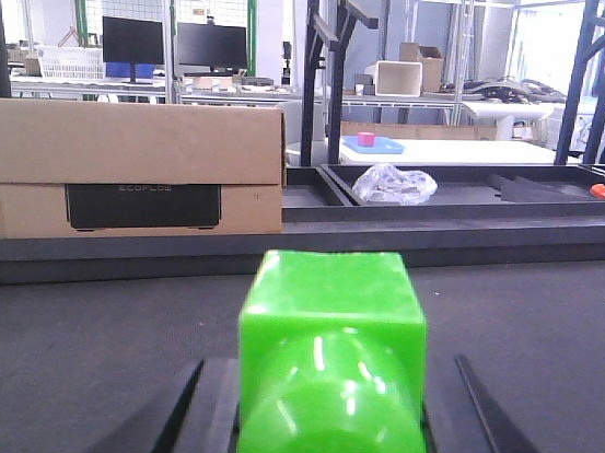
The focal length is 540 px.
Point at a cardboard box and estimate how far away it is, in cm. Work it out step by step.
Location: (102, 170)
Edge pixels: (132, 104), (132, 234)
Size in pixels = 234 - 104 = 130 px
Real size ~ 20.4 cm
Distance from the camera = focal length * real size / size in pixels = 540 * 20.4 / 130 = 84.7 cm
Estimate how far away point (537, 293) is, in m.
0.928
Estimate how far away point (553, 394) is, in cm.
66.3
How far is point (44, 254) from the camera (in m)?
0.833
